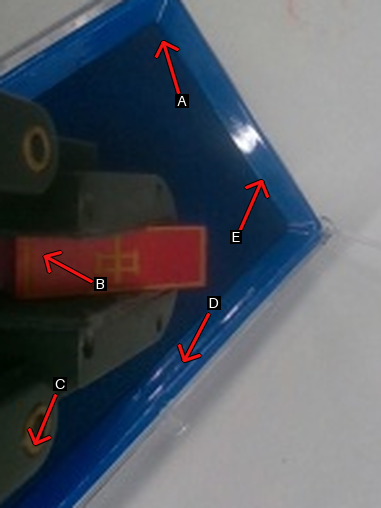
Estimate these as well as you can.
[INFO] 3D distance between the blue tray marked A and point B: 7.5 cm.
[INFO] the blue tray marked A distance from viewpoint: 13.7 cm.
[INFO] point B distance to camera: 8.7 cm.
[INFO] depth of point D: 13.9 cm.
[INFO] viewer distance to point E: 15.2 cm.
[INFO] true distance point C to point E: 9.9 cm.
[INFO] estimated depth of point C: 7.2 cm.
